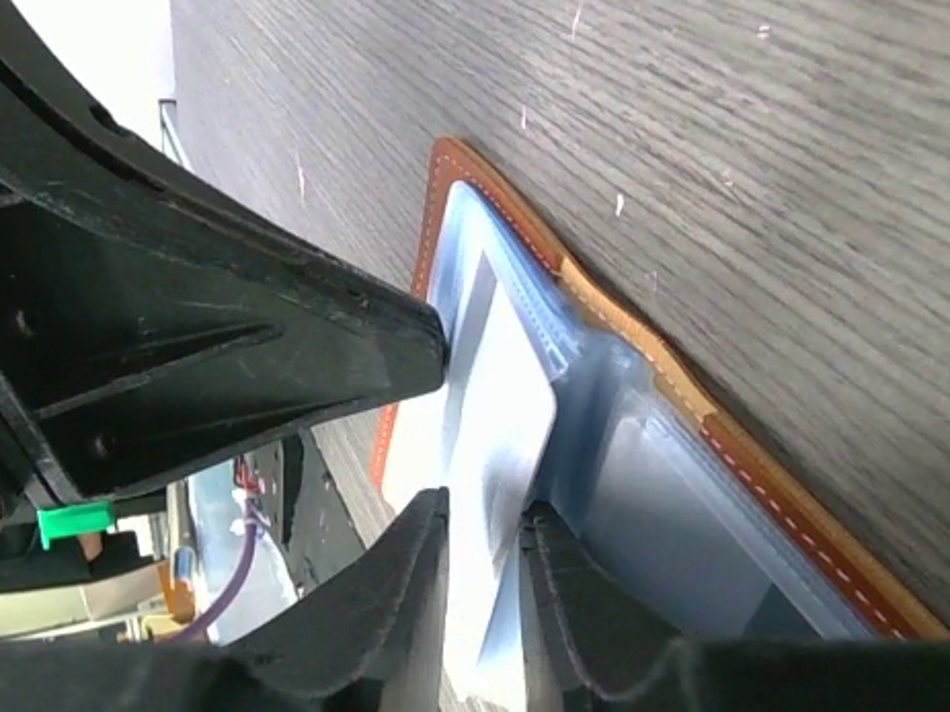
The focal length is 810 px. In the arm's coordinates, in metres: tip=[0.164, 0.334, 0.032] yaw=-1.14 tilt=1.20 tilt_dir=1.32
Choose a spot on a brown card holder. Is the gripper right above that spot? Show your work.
Brown card holder: pixel (877, 596)
Where the gripper would land: (496, 510)
Gap right in the picture ≈ 0.071 m
Gap up in the picture ≈ 0.011 m (measured parallel to the ground, though from here the point appears below the landing spot)
Picture right, in the arm's axes = (cos(yaw), sin(yaw)) = (cos(-1.14), sin(-1.14)) = (0.418, -0.909)
Picture up, in the arm's axes = (-sin(yaw), cos(yaw)) = (0.909, 0.418)
Move = gap right × picture right + gap up × picture up = 0.071 × (0.418, -0.909) + 0.011 × (0.909, 0.418) = (0.040, -0.060) m
New position = tip + move = (0.164, 0.334) + (0.040, -0.060) = (0.204, 0.274) m
Distance to move = √(0.040² + (-0.060)²) = 0.072 m
Lined up (within 0.02 m)? 0.072 ≥ 0.02, so no
